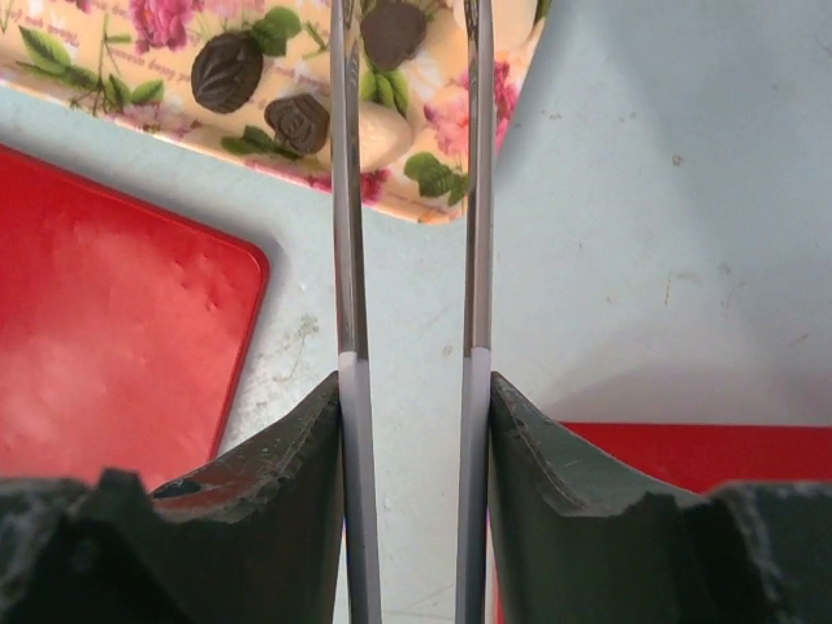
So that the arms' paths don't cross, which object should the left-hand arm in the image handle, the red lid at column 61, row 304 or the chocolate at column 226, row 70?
the red lid

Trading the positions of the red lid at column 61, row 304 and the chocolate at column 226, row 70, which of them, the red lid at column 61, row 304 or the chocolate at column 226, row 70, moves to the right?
the red lid

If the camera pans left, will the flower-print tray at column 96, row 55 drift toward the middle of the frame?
yes

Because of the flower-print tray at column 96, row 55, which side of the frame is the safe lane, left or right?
right

